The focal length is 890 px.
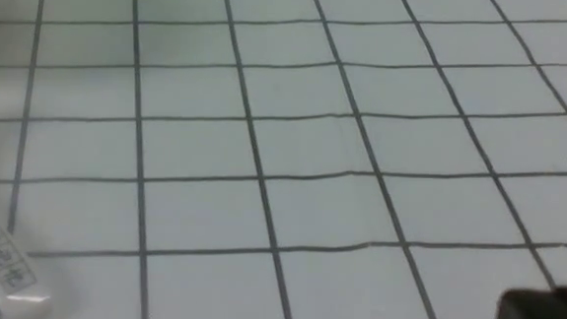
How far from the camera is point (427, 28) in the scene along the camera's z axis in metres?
0.465

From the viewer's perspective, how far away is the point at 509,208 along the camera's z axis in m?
0.360

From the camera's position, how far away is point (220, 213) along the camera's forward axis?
0.341 meters

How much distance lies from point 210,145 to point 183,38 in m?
0.084

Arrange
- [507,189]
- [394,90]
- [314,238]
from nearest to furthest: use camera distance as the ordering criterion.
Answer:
[314,238], [507,189], [394,90]

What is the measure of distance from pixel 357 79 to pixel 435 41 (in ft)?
0.188

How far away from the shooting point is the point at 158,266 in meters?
0.317

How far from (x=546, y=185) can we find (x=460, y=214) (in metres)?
0.044

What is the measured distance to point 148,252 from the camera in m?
0.322

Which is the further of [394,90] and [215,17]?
[215,17]

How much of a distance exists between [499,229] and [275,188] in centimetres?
8.7

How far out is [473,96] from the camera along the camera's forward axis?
418 mm

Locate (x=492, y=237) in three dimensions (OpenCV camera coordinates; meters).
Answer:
(0.079, 0.029, 0.345)

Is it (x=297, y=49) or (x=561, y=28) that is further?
(x=561, y=28)

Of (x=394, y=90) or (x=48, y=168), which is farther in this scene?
(x=394, y=90)

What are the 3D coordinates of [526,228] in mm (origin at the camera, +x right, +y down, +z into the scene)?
(93, 26, 351)

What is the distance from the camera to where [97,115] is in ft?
1.249

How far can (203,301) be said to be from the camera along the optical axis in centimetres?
30.6

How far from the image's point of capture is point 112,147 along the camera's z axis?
0.365 meters

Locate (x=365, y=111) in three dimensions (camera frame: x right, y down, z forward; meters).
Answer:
(0.037, -0.021, 0.402)

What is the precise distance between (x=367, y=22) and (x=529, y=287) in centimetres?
18.5

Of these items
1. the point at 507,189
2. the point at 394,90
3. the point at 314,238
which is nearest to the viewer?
the point at 314,238

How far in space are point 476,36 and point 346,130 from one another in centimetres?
11.3
